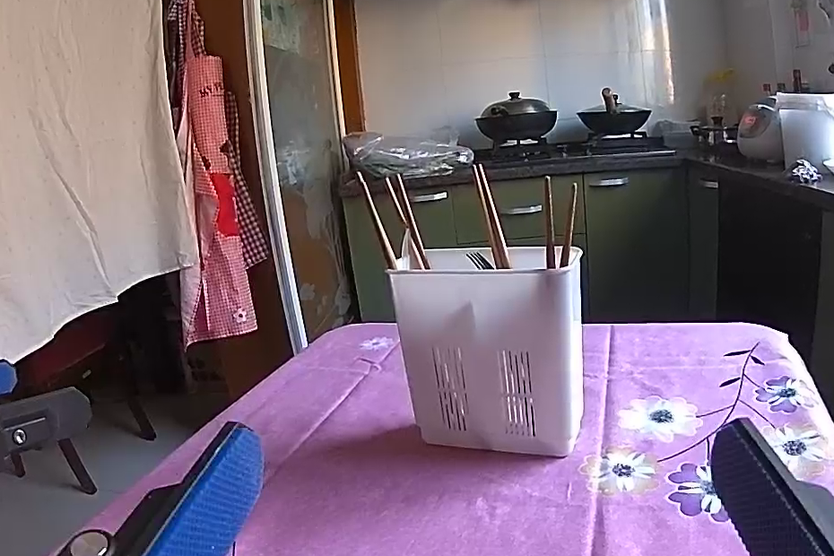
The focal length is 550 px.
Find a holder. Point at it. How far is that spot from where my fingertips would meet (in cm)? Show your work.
Where the fingertips would meet: at (484, 429), depth ≈ 12.9 cm
Holder: at (491, 347), depth ≈ 40.3 cm
Forward = object depth - fingertip depth = 40.3 - 12.9 = 27.4 cm
Right of the fingertips ≈ 0.8 cm
Down from the fingertips ≈ 1.5 cm
Total distance = sqrt(forward^2 + right^2 + down^2) = sqrt(27.4^2 + 0.8^2 + 1.5^2) = 27.5 cm
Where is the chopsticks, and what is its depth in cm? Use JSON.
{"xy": [490, 217], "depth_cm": 43.7}
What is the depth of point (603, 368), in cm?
56.0
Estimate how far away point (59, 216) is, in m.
0.905
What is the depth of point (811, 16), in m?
1.626
